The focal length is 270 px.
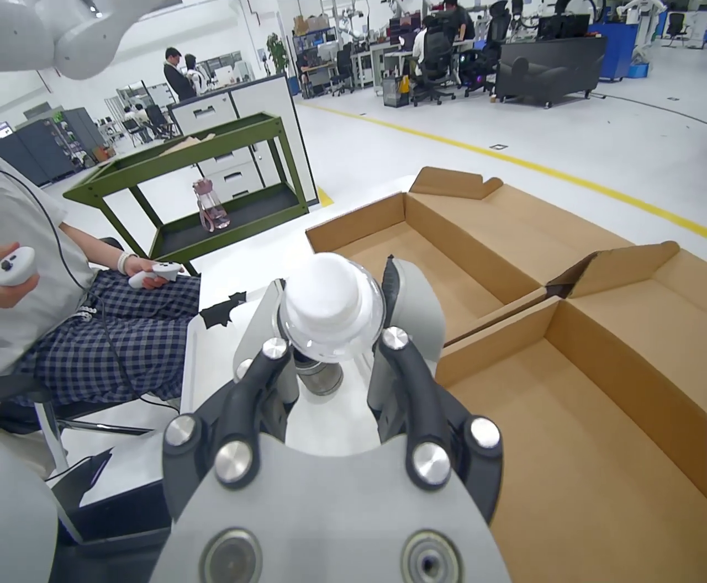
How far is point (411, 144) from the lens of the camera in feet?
9.097

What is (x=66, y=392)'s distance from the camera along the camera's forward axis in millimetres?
508

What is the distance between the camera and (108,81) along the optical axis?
4756 mm

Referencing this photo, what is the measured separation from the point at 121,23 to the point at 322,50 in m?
6.523

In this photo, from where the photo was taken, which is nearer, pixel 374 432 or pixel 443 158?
pixel 374 432

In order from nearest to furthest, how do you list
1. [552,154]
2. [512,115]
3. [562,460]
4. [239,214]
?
[562,460] → [239,214] → [552,154] → [512,115]

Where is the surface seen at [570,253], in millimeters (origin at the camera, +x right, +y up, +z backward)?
(361, 42, -402)

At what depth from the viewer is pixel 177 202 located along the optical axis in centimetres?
275.0

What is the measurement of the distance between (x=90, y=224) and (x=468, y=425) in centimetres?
403.9

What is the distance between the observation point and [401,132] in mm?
3128

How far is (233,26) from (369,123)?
4.097 meters

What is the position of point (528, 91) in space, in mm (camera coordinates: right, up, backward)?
(2214, 2264, -2970)

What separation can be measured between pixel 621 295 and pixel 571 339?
0.090 m

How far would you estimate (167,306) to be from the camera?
0.673 metres

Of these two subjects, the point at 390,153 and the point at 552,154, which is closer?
the point at 552,154

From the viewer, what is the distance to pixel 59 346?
514mm

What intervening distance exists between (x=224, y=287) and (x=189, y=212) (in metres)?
2.383

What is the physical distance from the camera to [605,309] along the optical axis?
25.9 cm

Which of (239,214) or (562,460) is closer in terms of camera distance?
(562,460)

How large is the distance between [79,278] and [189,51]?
680.0 centimetres

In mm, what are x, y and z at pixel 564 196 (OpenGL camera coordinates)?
(1353, 512, -1542)

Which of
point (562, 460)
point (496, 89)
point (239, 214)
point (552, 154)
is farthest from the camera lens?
point (496, 89)

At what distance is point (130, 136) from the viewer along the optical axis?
4.961m
